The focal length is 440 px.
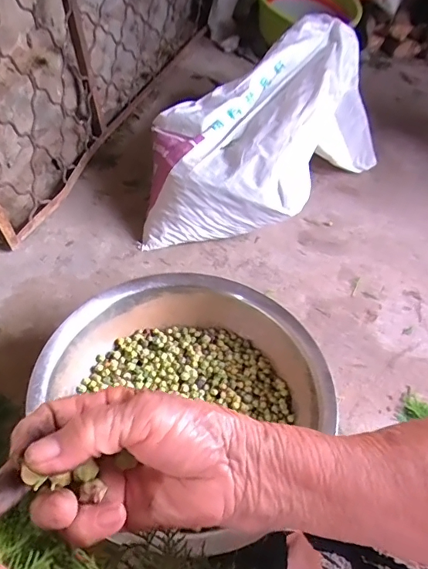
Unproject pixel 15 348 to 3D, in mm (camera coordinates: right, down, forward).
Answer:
(-383, 123, 847)

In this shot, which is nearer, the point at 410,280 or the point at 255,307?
the point at 255,307

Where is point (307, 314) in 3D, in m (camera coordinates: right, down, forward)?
(0.208, 0.068, 0.974)

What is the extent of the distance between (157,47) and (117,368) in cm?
127.2

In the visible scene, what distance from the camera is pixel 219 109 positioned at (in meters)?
1.074

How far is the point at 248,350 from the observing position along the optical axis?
2.716 ft

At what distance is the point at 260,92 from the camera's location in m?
1.134

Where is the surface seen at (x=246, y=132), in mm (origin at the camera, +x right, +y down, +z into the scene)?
(78, -362, 1042)

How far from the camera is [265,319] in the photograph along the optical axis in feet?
2.640

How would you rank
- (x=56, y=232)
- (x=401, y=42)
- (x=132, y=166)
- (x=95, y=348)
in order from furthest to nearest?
(x=401, y=42), (x=132, y=166), (x=56, y=232), (x=95, y=348)

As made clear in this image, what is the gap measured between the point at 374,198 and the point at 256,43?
0.922 m

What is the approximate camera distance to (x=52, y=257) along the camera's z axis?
1012mm

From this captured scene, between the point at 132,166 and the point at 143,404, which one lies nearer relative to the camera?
the point at 143,404

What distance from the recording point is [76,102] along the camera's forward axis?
1.242 meters

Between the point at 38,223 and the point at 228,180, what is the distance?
1.511 ft

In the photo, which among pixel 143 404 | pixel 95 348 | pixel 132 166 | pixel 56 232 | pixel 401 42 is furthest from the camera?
pixel 401 42

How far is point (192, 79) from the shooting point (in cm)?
164.1

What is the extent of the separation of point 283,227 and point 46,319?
0.596m

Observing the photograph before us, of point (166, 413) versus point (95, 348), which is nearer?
point (166, 413)

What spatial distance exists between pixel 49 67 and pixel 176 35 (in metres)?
0.740

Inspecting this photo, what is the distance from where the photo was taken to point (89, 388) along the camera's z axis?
755 millimetres

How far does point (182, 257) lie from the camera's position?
1.046 m

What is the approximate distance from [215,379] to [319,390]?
0.614ft
